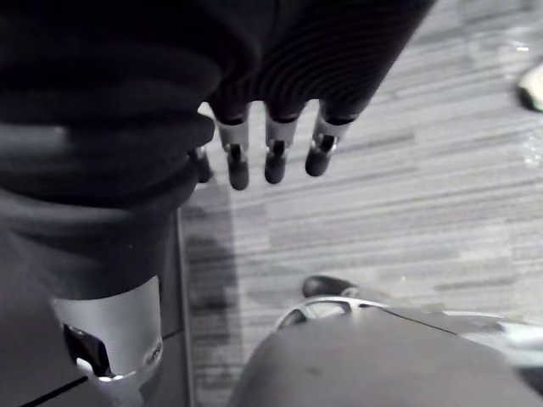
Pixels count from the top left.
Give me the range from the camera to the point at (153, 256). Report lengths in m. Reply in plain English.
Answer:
The point at (153, 256) sits 0.066 m from the camera.
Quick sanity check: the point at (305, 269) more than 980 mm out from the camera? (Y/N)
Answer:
N.
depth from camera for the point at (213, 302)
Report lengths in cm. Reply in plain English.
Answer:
From the viewpoint of this photo, the point at (213, 302) is 61.0 cm away.
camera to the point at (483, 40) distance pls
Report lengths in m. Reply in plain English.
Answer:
The z-distance from the camera to the point at (483, 40) is 0.533 m.
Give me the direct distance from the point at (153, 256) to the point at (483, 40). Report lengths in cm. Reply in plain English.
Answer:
The distance from the point at (153, 256) to the point at (483, 40) is 77.7 cm.
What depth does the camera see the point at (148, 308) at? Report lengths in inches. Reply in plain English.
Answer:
Looking through the camera, the point at (148, 308) is about 2.8 in away.
